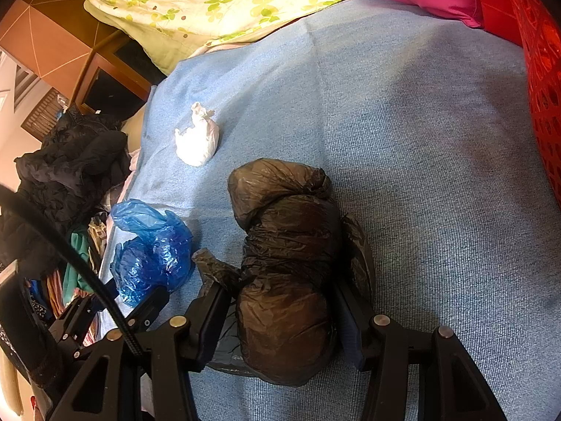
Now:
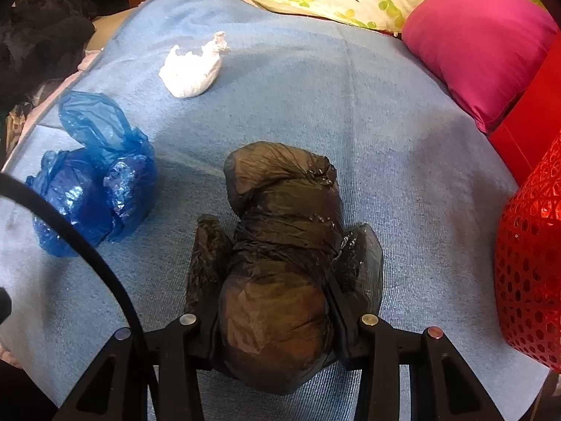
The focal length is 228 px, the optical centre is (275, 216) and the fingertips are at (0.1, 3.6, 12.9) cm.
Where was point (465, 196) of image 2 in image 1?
[481, 108]
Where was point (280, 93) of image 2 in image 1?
[266, 120]
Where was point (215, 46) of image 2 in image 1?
[199, 115]
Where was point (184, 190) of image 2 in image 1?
[216, 236]
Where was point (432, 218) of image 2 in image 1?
[434, 159]
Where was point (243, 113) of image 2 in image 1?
[242, 155]
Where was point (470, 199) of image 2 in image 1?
[490, 108]
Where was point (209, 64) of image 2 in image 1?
[203, 130]
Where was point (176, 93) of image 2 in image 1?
[195, 164]
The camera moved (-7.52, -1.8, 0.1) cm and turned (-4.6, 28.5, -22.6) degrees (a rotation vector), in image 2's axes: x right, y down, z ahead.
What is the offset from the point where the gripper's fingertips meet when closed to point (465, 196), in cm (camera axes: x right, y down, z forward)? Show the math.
Same point in image 1: (481, 108)
Lens distortion: significant, but it mostly cancels in the depth
Without the rotation = (481, 108) rotated by (4.6, -28.5, 22.6) degrees = (355, 166)
Parallax in x = 355 - 465 = -110 px
Pixels from centre = 355 - 275 = 80 px
Depth = (focal length × move right - pixels from centre × move ahead) / parallax = (228 × (-7.52) - 80 × 0.1) / (-110) = (-1714.56 - 8) / (-110) = -1722.56 / (-110) = 15.7 cm
Right of the camera ≈ 17.8 cm
Down from the camera ≈ -1.9 cm
Offset = (right, down, depth) - fingertips = (17.8, -1.9, 15.7) - (0.1, 3.6, 12.9) = (17.7, -5.5, 2.8) cm
Between the fingers? no
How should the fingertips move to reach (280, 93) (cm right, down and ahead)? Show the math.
Same point in image 1: (266, 120)
Lens distortion: significant, but it mostly cancels in the depth
Without the rotation = (266, 120) rotated by (4.6, -28.5, 22.6) degrees = (191, 66)
Parallax in x = 191 - 280 = -89 px
Pixels from centre = 191 - 275 = -84 px
Depth = (focal length × move right - pixels from centre × move ahead) / parallax = (228 × (-7.52) - (-84) × 0.1) / (-89) = (-1714.56 - (-8.4)) / (-89) = -1706.16 / (-89) = 19.2 cm
Right of the camera ≈ 0.4 cm
Down from the camera ≈ -11.6 cm
Offset = (right, down, depth) - fingertips = (0.4, -11.6, 19.2) - (0.1, 3.6, 12.9) = (0.3, -15.2, 6.3) cm
Between the fingers? no
